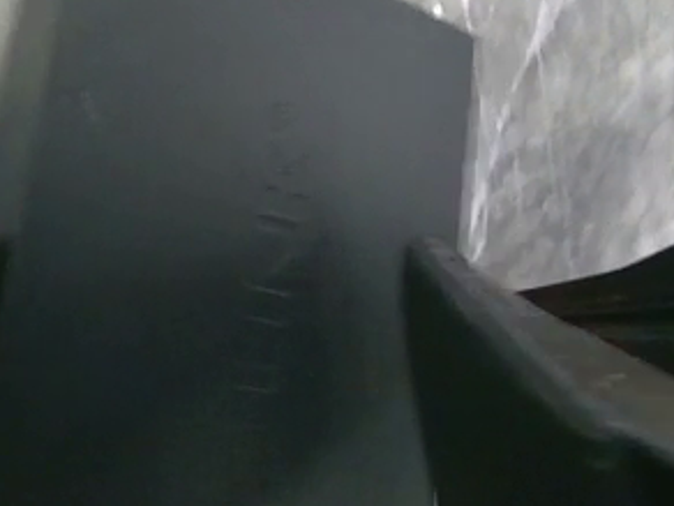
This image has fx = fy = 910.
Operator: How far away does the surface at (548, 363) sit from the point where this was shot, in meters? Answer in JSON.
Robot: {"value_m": 0.096}
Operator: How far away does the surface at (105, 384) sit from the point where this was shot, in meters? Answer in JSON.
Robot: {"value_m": 0.138}
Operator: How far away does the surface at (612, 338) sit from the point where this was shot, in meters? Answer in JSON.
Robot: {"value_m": 0.199}
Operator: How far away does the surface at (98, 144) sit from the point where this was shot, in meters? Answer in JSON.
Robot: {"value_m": 0.140}
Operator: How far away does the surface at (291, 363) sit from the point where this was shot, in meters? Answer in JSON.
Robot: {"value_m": 0.160}
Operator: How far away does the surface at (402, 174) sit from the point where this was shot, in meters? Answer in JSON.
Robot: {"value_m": 0.179}
